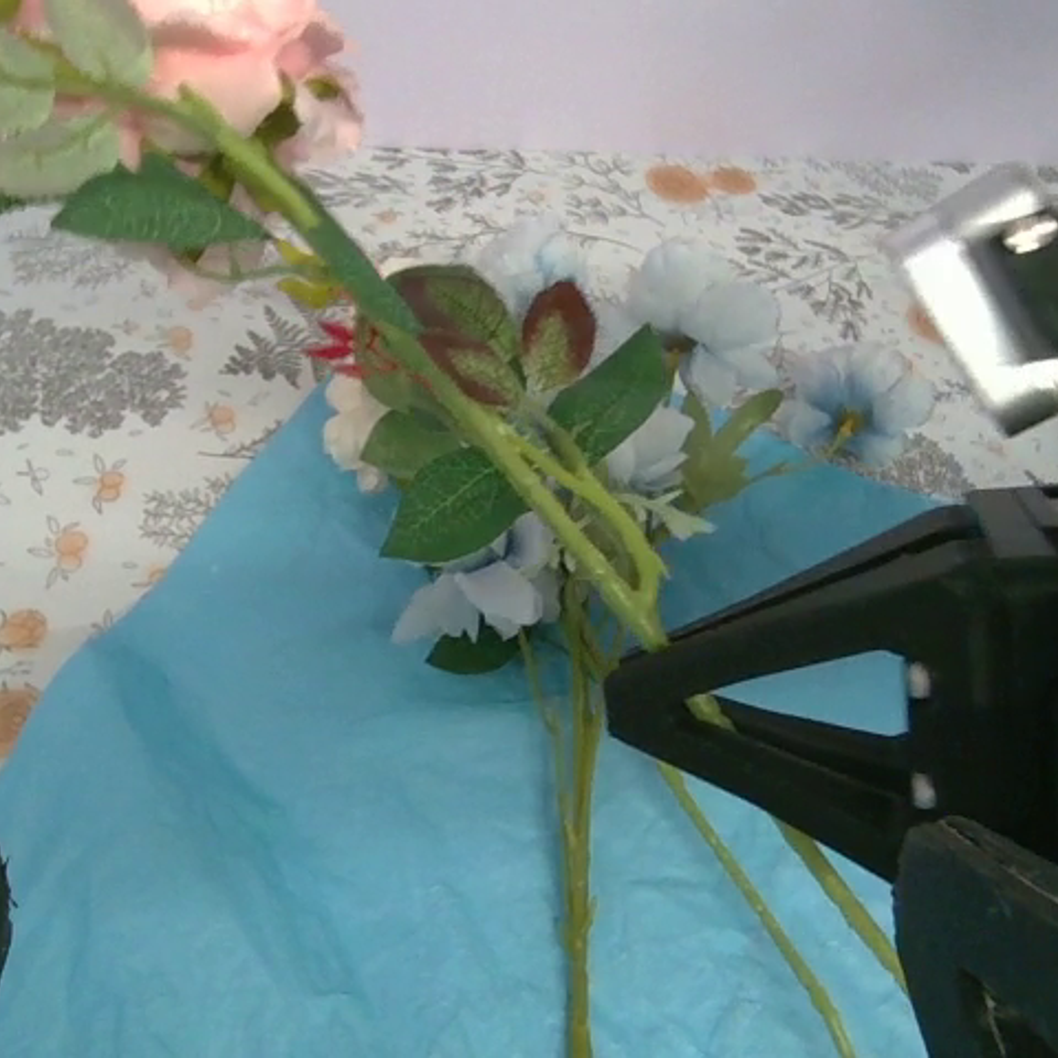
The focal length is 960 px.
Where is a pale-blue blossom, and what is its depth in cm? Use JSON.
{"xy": [856, 406], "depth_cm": 45.2}
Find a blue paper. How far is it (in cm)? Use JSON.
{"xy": [272, 794], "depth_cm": 35.2}
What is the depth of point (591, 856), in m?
0.352
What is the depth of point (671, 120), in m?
0.609
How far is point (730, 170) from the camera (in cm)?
62.2
